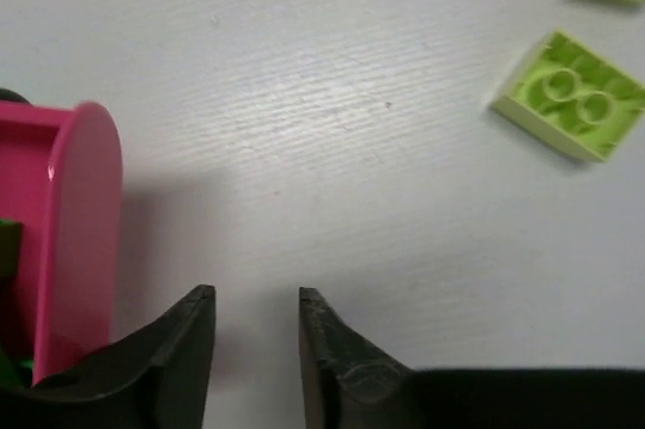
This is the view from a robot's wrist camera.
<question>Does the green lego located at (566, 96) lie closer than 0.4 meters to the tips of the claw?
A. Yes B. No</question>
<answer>A.</answer>
